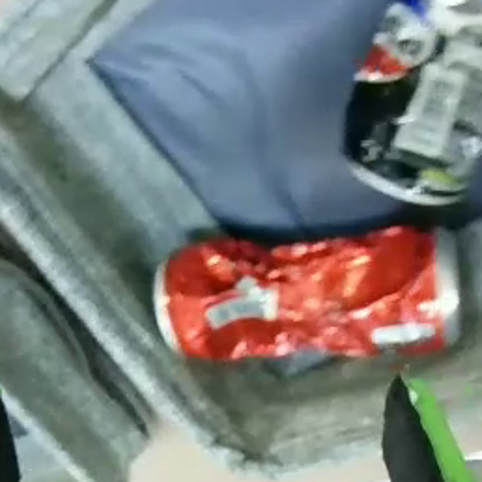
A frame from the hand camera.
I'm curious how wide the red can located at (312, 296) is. approximately 4.7 centimetres
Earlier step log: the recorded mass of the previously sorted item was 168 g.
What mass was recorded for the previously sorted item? 168 g
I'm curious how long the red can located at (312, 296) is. approximately 12.7 centimetres
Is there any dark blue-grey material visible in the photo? Yes, dark blue-grey material is visible.
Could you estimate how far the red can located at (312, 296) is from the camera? approximately 27.4 centimetres
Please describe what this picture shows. A blurry view shows a crumpled red can lying in a grey container beside a dark blue-grey item and a partly visible black, red and white object, with a green and black gripper part at the edge.
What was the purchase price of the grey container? The photo cannot show that.
